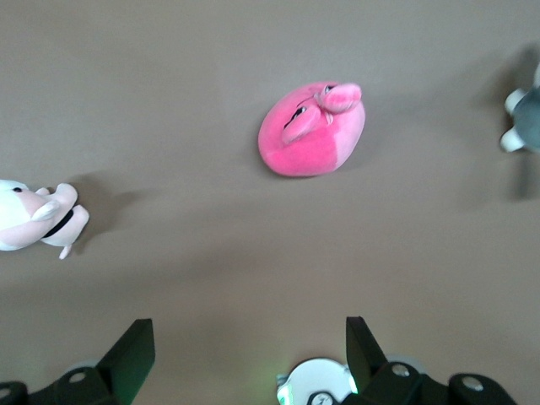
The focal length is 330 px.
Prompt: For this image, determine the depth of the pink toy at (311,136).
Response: 0.497 m

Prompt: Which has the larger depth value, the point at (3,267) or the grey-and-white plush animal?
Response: The point at (3,267)

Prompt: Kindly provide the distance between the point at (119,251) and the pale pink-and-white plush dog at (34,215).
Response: 0.189 m

